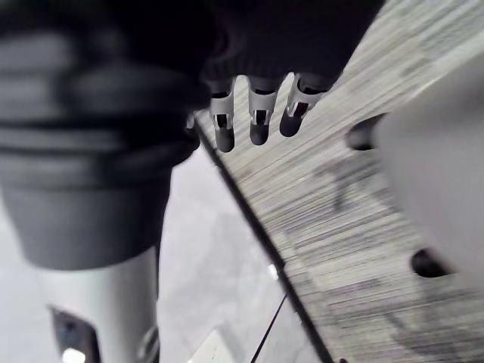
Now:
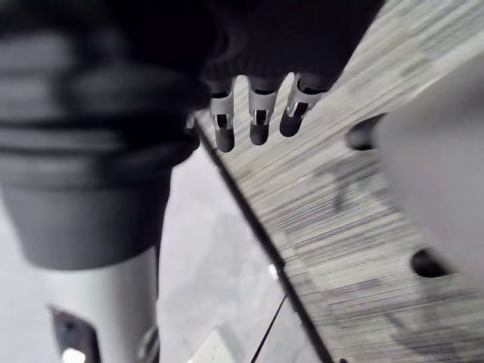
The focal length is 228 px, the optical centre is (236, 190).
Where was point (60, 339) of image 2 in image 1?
on the gripper
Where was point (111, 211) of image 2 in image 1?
on the gripper
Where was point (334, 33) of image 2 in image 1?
on the gripper
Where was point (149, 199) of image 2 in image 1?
on the gripper
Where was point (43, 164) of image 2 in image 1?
on the gripper
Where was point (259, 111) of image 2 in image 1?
on the gripper
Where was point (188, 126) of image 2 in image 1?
on the gripper
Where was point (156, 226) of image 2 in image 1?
on the gripper
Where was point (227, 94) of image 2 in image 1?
on the gripper
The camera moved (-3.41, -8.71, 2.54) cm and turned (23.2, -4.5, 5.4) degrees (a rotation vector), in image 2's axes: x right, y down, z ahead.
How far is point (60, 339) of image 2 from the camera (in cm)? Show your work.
Match in image 1: it moves with the camera, so can't triangulate
Depth ~ 5.8 cm
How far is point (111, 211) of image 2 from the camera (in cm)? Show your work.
Match in image 1: it moves with the camera, so can't triangulate
Depth ~ 5.2 cm
